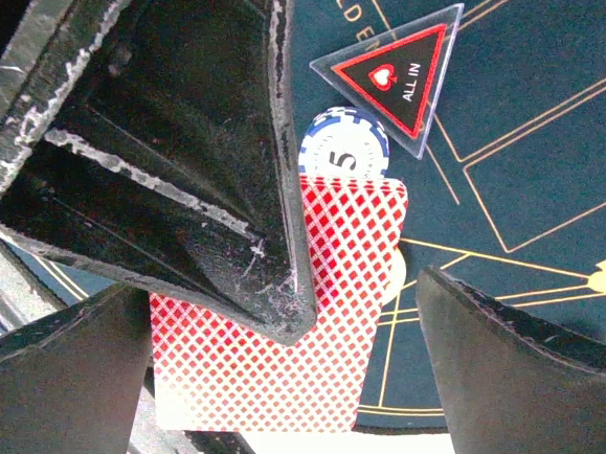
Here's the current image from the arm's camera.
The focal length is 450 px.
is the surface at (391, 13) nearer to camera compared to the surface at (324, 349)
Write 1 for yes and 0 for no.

0

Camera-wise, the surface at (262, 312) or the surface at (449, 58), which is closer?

surface at (262, 312)

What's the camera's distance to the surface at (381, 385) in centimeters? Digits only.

30.1

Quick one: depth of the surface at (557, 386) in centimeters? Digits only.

7.0

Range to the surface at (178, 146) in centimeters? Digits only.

9.1

